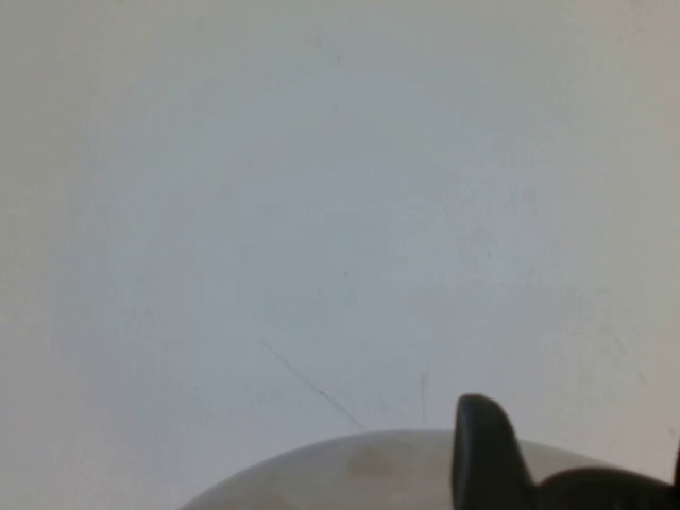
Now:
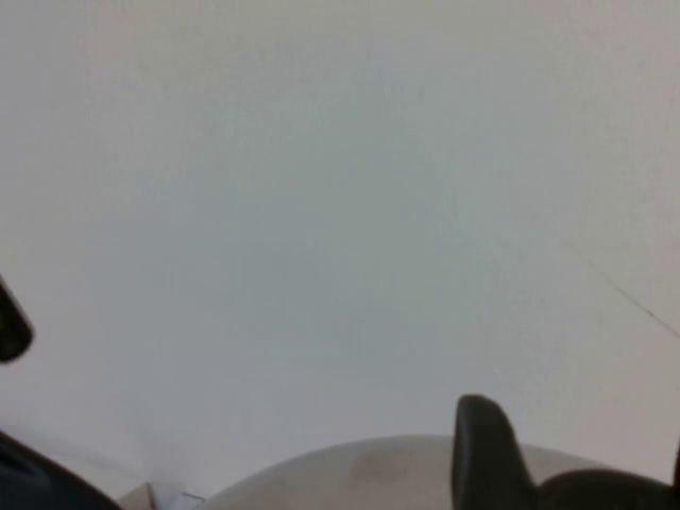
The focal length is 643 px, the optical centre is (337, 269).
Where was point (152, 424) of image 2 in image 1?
out of view
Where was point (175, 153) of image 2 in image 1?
out of view
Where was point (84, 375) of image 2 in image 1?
out of view
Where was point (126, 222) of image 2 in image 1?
out of view
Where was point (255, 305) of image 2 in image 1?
out of view
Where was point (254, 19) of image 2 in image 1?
out of view
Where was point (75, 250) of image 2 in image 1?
out of view
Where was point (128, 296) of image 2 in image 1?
out of view
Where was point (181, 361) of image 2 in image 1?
out of view
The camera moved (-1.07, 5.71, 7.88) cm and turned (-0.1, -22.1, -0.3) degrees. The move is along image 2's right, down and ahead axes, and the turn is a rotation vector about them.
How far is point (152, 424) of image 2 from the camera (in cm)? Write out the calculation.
Match in image 1: out of view, so can't triangulate
Depth ~ 70.9 cm
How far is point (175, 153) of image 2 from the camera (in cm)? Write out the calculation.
Match in image 1: out of view, so can't triangulate
Depth ~ 54.1 cm
